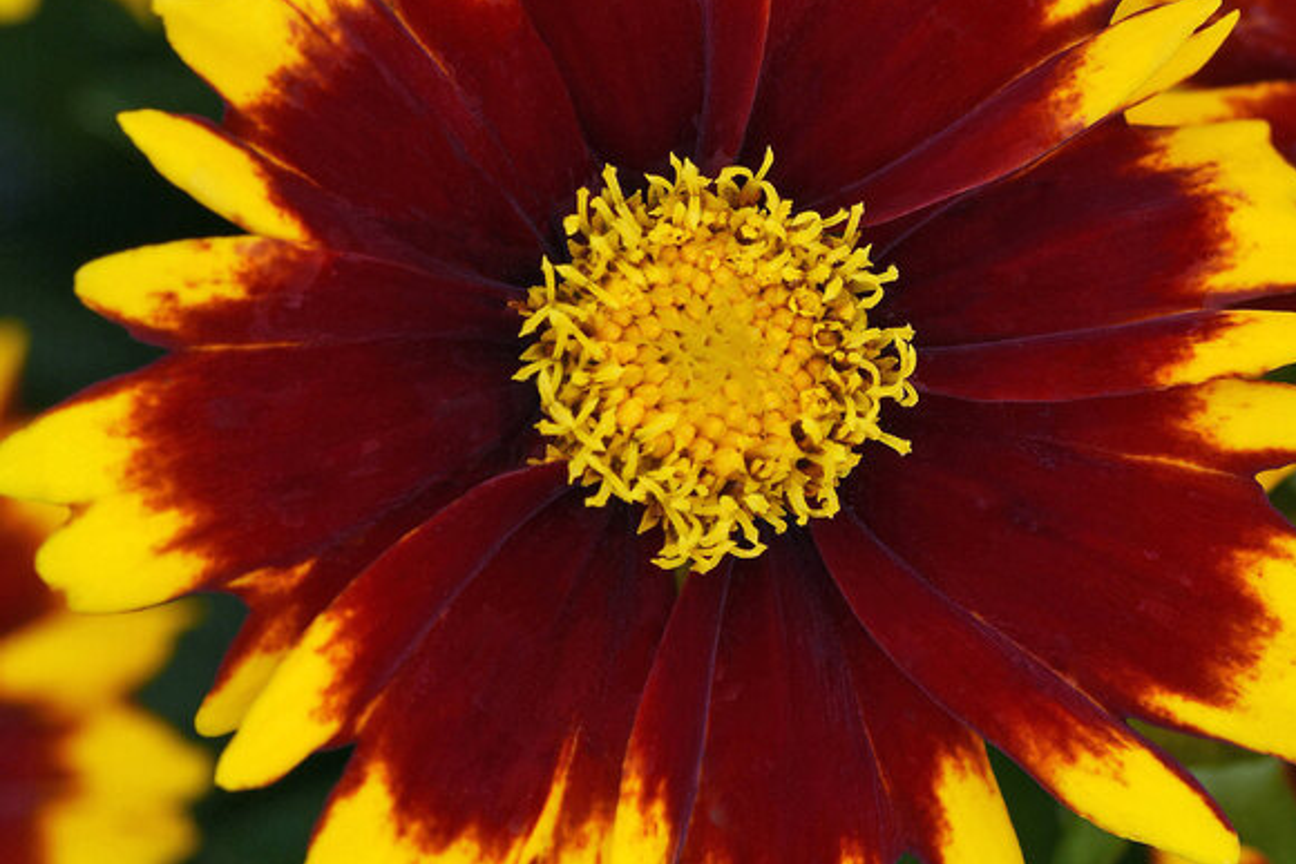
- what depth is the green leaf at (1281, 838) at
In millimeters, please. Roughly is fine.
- 121 mm.
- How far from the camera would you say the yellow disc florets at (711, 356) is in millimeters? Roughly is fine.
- 123 mm.
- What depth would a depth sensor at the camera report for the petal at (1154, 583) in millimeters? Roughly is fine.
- 116 mm.
